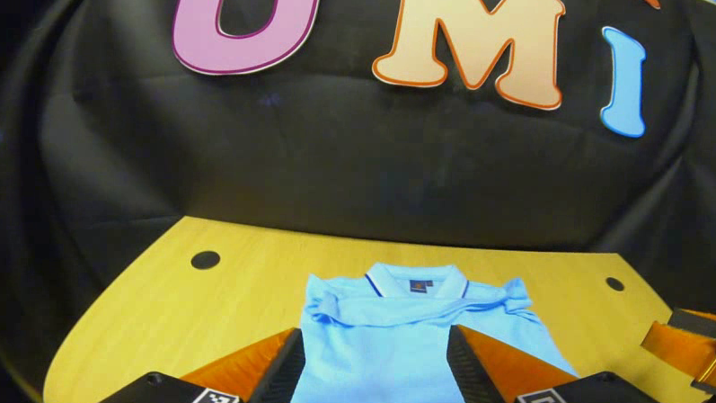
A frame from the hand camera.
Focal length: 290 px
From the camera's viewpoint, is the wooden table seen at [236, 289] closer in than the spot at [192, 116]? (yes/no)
Yes
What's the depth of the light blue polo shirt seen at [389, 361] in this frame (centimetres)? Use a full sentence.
From where the picture was taken, the light blue polo shirt seen at [389, 361] is about 28.6 centimetres away.
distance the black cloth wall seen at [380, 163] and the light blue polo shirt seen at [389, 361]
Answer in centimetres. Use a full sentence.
Going straight from the black cloth wall seen at [380, 163] to the light blue polo shirt seen at [389, 361] covers 33.1 centimetres.
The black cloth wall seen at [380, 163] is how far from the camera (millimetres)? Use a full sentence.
Relative to the camera, the black cloth wall seen at [380, 163] sits at a depth of 461 millimetres.
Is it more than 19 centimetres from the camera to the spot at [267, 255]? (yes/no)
Yes
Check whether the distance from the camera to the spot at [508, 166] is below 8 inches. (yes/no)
No
